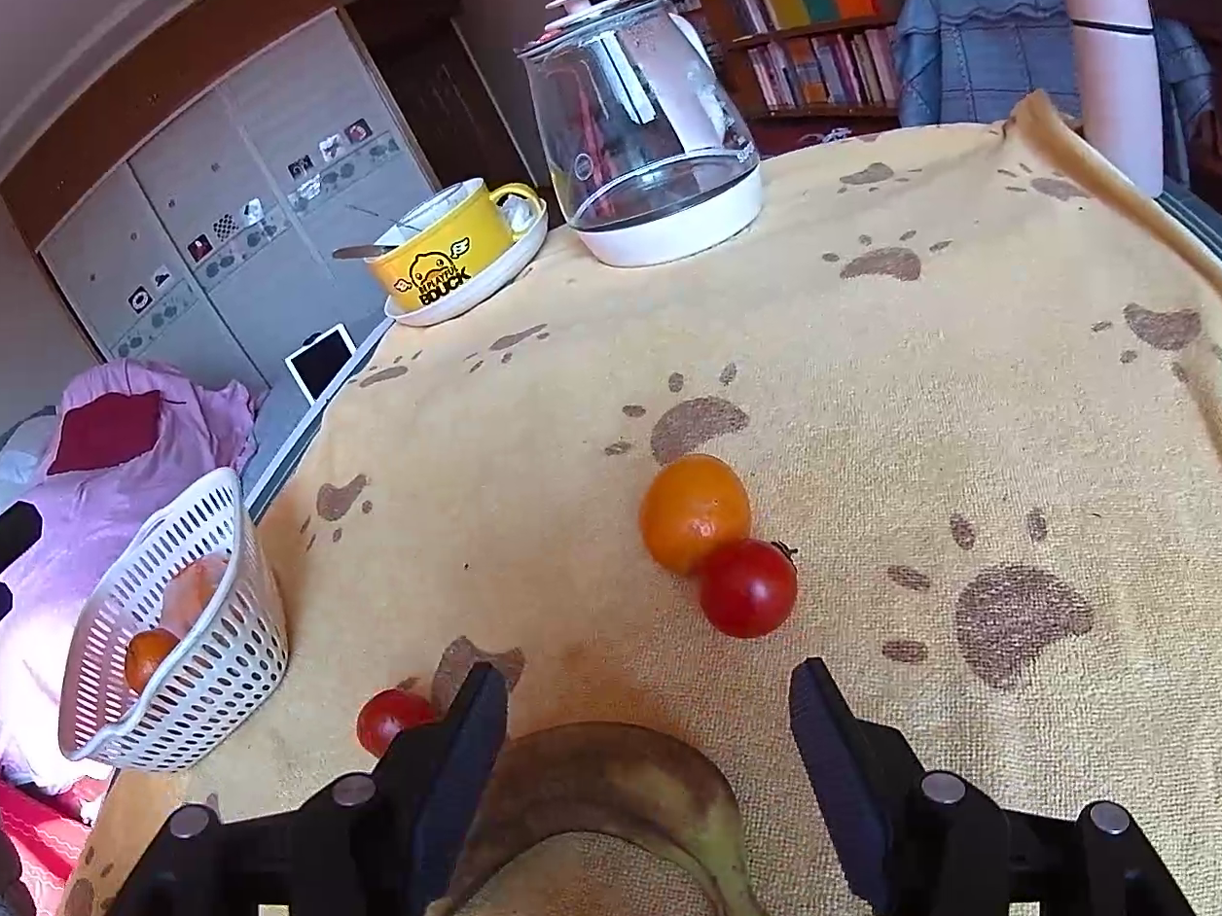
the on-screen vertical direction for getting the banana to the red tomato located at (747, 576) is up
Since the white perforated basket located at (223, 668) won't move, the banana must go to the left in the image to meet it.
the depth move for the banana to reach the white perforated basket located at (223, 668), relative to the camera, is farther
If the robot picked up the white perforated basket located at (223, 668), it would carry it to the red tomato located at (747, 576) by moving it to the right in the frame.
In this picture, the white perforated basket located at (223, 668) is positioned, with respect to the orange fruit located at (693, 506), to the left.
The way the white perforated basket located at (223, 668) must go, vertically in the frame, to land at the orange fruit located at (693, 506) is up.
